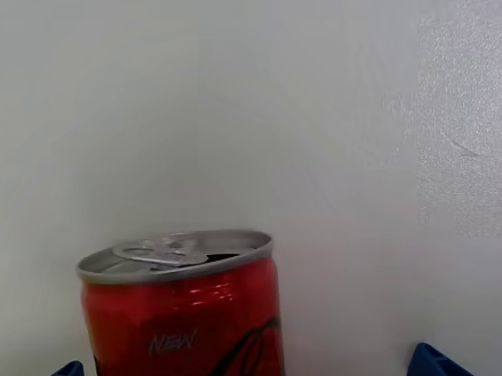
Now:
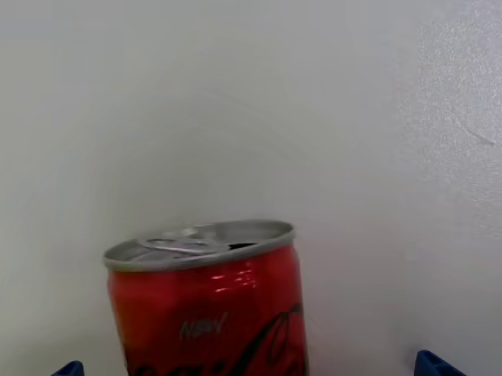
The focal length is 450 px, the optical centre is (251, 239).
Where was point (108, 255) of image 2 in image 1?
[81, 265]
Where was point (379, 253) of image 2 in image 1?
[361, 264]
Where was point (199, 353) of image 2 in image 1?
[170, 369]
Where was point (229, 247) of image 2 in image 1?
[206, 258]
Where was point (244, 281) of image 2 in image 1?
[219, 295]
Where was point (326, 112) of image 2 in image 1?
[309, 120]
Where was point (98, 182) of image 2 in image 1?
[78, 187]
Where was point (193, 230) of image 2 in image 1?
[172, 238]
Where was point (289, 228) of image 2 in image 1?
[268, 239]
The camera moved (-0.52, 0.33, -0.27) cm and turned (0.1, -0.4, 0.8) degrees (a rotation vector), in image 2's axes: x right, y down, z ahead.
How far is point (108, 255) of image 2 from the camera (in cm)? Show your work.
In image 1: (81, 265)
Lens distortion: small
Without the rotation = (81, 265) rotated by (-0.1, 0.4, -0.8) degrees = (85, 268)
Parallax in x = 85 - 108 = -23 px
Pixels from centre = 85 - 251 = -166 px
Depth = (focal length * move right - pixels from centre * move ahead) / parallax = (450 * (-0.52) - (-166) * (-0.27)) / (-23) = (-234 - 44.82) / (-23) = -278.82 / (-23) = 12.1 cm
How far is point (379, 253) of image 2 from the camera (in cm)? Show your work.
In image 1: (361, 264)
Lens distortion: small
Without the rotation = (361, 264) rotated by (-0.1, 0.4, -0.8) degrees = (365, 263)
Parallax in x = 365 - 379 = -14 px
Pixels from centre = 365 - 251 = 114 px
Depth = (focal length * move right - pixels from centre * move ahead) / parallax = (450 * (-0.52) - 114 * (-0.27)) / (-14) = (-234 - (-30.78)) / (-14) = -203.22 / (-14) = 14.5 cm
